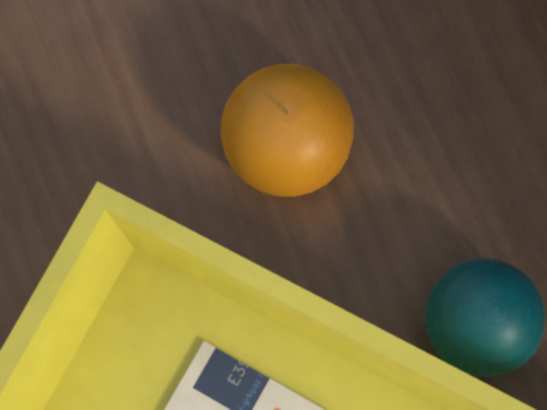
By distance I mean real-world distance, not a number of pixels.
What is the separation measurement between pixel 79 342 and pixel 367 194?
19.3 centimetres

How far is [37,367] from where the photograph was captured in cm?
58.8

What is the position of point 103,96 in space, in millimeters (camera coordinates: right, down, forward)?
(-105, -67, 697)

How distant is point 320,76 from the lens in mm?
641

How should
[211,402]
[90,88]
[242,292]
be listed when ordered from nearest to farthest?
[242,292]
[211,402]
[90,88]

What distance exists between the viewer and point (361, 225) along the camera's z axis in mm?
681

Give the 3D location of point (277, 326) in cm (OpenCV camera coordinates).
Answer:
(0.2, 7.2, 66.5)

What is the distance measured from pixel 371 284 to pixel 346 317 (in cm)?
12.7

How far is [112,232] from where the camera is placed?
23.65 inches

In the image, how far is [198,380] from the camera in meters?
0.655

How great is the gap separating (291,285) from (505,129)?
0.697ft

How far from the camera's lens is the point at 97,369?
66.0cm

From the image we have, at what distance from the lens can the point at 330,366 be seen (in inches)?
26.01

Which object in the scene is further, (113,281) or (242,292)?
(113,281)

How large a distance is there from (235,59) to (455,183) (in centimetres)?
15.6

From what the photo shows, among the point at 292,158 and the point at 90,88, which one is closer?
the point at 292,158

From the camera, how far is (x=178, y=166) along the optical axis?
0.688 m
